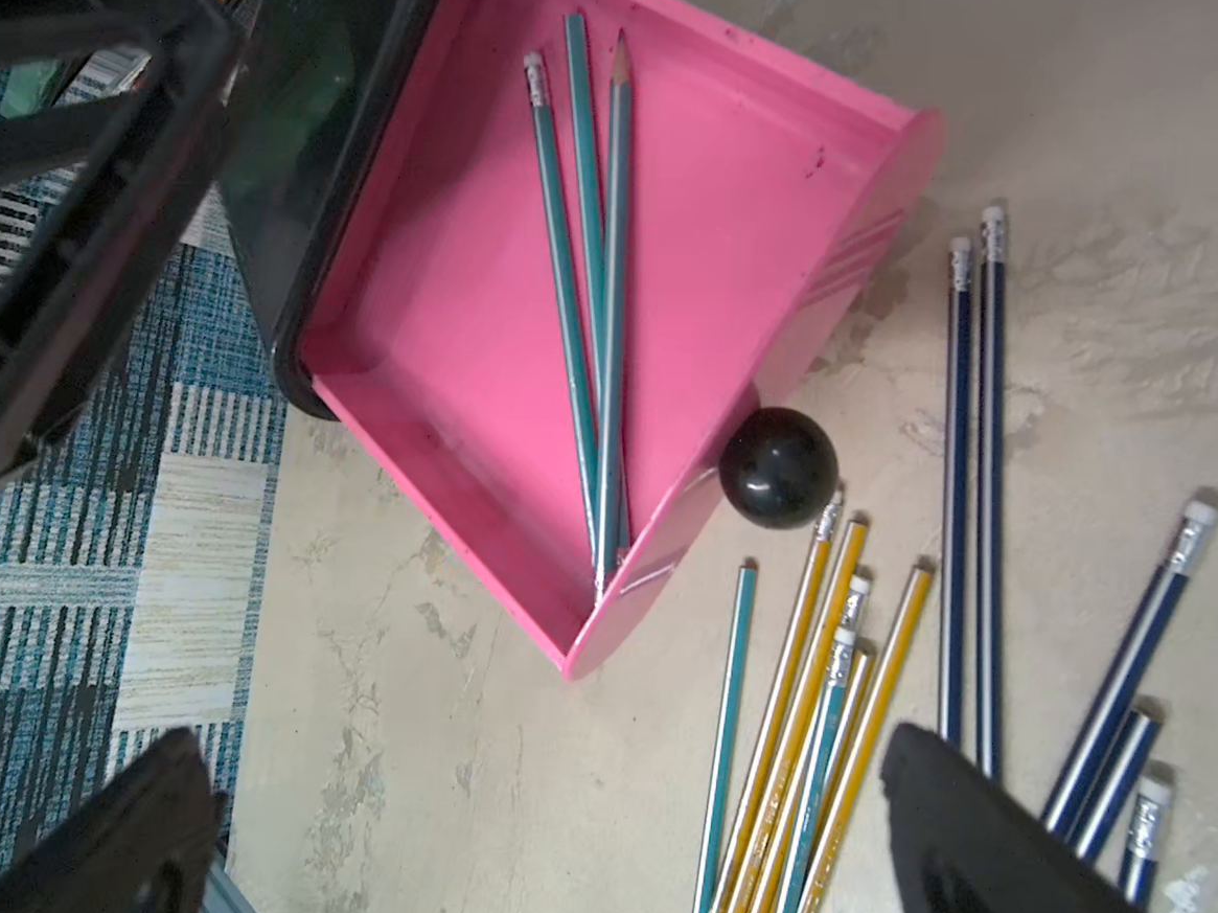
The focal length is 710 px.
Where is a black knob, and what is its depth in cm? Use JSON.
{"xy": [777, 470], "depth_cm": 18.4}
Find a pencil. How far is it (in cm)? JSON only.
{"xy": [532, 60], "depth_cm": 25.7}
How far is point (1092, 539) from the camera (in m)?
0.219
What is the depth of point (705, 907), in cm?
29.3
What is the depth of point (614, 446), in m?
0.234
